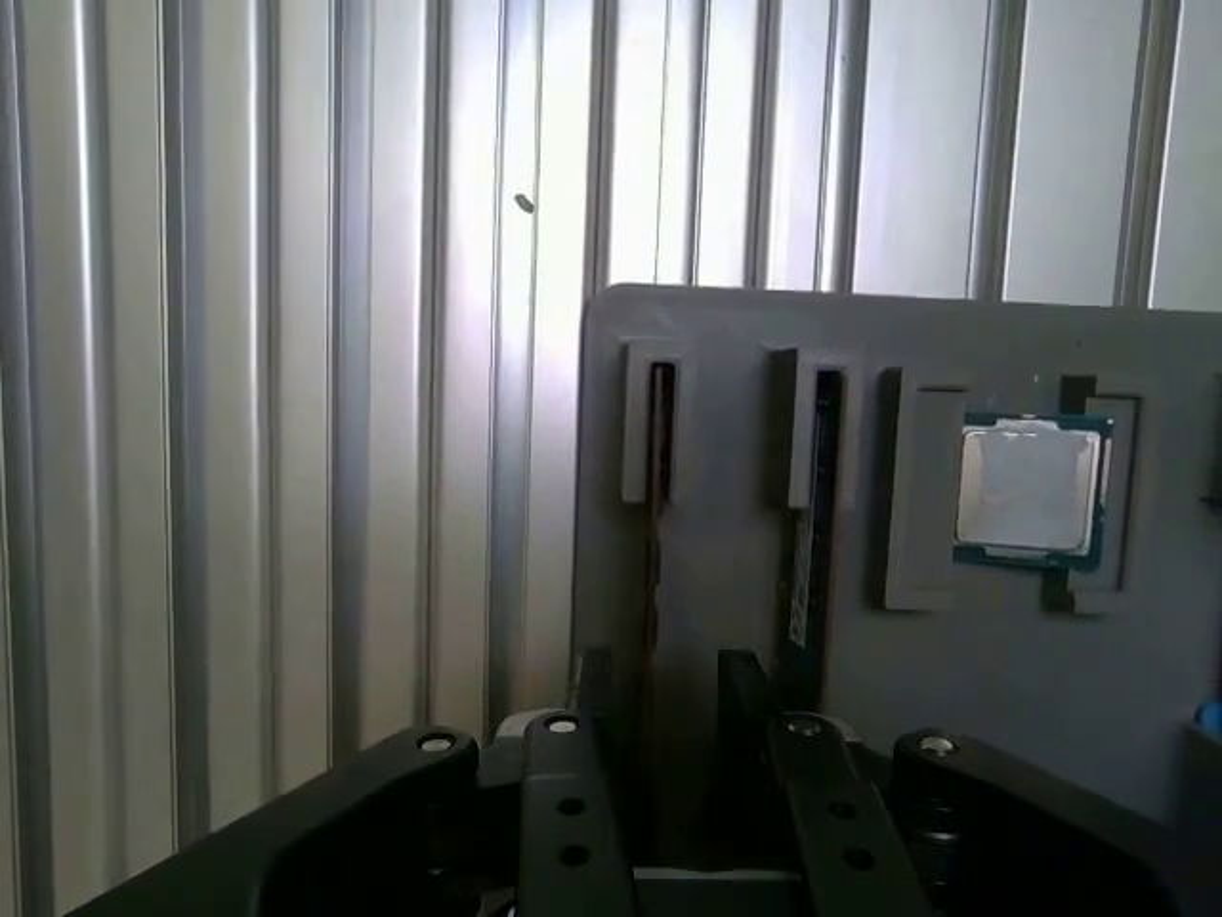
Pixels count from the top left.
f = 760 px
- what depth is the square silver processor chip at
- Looks like 179mm.
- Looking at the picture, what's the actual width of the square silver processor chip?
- Close to 32mm.
